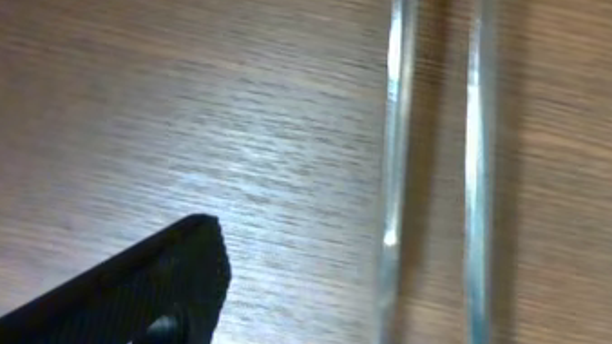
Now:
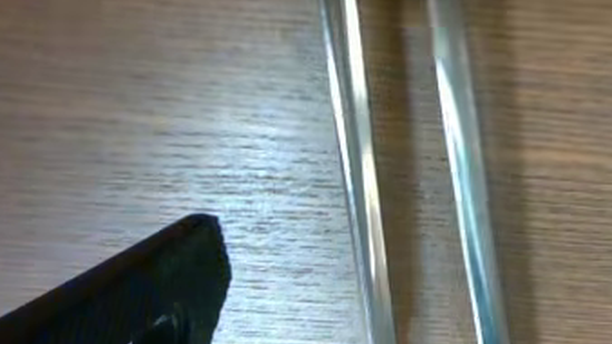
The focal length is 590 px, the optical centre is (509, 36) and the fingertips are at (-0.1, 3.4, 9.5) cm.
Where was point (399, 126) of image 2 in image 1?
[432, 97]
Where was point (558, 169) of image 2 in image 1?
[550, 150]
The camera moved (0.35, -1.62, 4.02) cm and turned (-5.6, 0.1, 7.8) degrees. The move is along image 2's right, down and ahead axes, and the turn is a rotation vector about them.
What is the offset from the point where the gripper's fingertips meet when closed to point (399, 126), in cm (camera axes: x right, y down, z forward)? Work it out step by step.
In image 1: (432, 97)
Lens distortion: small
Corrected for the turn = (432, 97) rotated by (5.6, -0.1, -7.8) degrees = (436, 49)
Shift in y = 49 - 126 = -77 px
Pixels from centre = 49 - 36 = 13 px
Depth = (focal length × move down - pixels from centre × move ahead) / shift = (590 × (-1.62) - 13 × 4.02) / (-77) = (-955.8 - 52.26) / (-77) = -1008.06 / (-77) = 13.1 cm
Right of the camera = (x - centre x) × depth / focal length = (399 - 509) × 13.1 / 590 = -2.4 cm
Down from the camera = (y - centre y) × depth / focal length = (126 - 36) × 13.1 / 590 = 2.0 cm
From the fingertips = (right, down, depth) - fingertips = (-2.4, 2.0, 13.1) - (-0.1, 3.4, 9.5) = (-2.3, -1.4, 3.6) cm
Would the fingertips close on that exact spot? no
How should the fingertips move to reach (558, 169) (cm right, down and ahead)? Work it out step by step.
In image 1: (550, 150)
Lens distortion: small
Corrected for the turn = (550, 150) rotated by (5.6, -0.1, -7.8) degrees = (559, 85)
Shift in y = 85 - 169 = -84 px
Pixels from centre = 85 - 36 = 49 px
Depth = (focal length × move down - pixels from centre × move ahead) / shift = (590 × (-1.62) - 49 × 4.02) / (-84) = (-955.8 - 196.98) / (-84) = -1152.78 / (-84) = 13.7 cm
Right of the camera = (x - centre x) × depth / focal length = (558 - 509) × 13.7 / 590 = 1.1 cm
Down from the camera = (y - centre y) × depth / focal length = (169 - 36) × 13.7 / 590 = 3.1 cm
From the fingertips = (right, down, depth) - fingertips = (1.1, 3.1, 13.7) - (-0.1, 3.4, 9.5) = (1.2, -0.3, 4.2) cm
Would the fingertips close on that exact spot? no
